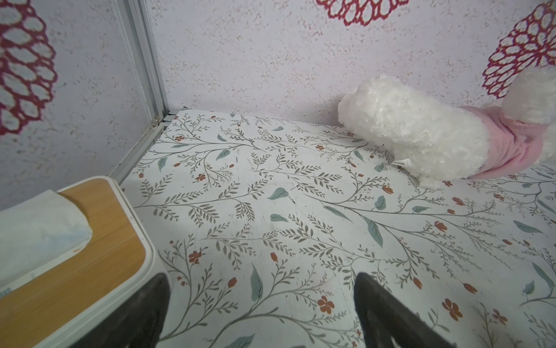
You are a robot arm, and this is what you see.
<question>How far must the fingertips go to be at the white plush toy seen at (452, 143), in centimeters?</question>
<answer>From the fingertips, the distance to the white plush toy seen at (452, 143) comes to 30.6 cm.</answer>
